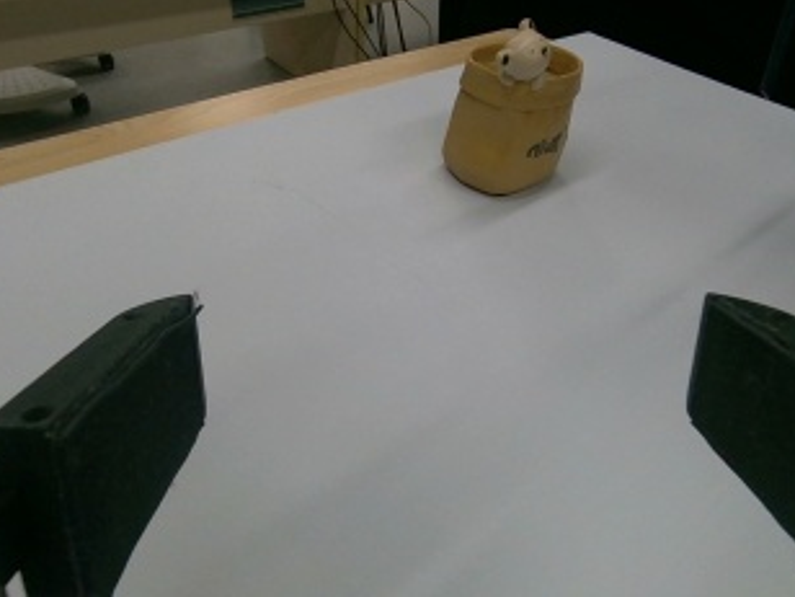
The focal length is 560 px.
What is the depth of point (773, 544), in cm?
20.6
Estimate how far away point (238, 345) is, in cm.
26.7
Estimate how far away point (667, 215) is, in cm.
36.5
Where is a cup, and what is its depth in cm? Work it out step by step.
Location: (512, 120)
Edges: (490, 195), (534, 30)
Size in the image = √((534 − 490)² + (195 − 30)²) = 171 px
Physical size ≈ 10.0 cm
Depth = focal length × physical size / size in the image = 560 × 10.0 / 171 = 32.7 cm
